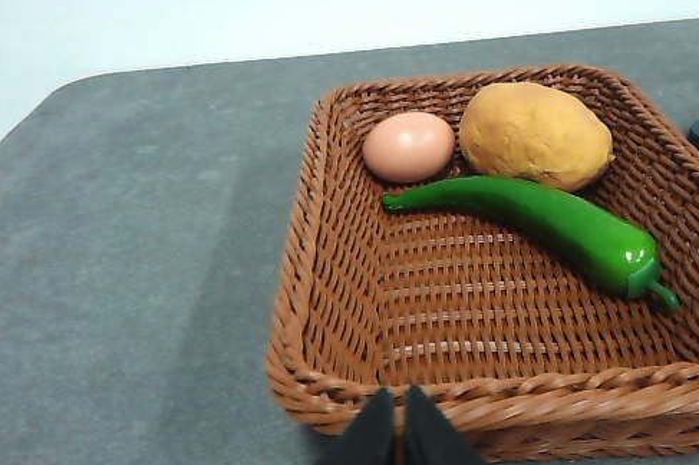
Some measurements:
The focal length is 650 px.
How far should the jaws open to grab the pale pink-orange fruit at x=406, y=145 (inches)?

roughly 2 inches

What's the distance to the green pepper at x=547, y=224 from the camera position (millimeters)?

roughly 325 millimeters

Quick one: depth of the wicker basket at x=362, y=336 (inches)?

roughly 11 inches

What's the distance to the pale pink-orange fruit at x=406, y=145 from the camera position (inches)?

roughly 16 inches

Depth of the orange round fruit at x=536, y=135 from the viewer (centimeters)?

roughly 36 centimeters

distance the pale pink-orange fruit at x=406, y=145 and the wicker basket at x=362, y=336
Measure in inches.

roughly 6 inches

